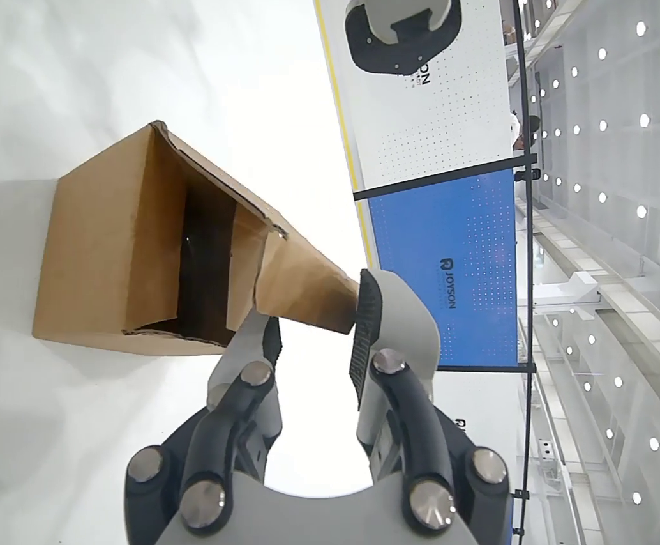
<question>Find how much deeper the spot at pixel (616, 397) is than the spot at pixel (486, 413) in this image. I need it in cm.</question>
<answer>166.6 centimetres</answer>
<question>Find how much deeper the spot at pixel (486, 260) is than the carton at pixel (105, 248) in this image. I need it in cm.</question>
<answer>200.3 centimetres</answer>
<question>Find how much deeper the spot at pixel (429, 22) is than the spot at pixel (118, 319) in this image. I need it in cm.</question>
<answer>4.5 centimetres</answer>
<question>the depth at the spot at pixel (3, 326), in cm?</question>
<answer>13.2 centimetres</answer>
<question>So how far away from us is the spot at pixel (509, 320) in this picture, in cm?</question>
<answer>221.5 centimetres</answer>
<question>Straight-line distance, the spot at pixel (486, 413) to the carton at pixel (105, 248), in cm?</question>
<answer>304.1 centimetres</answer>
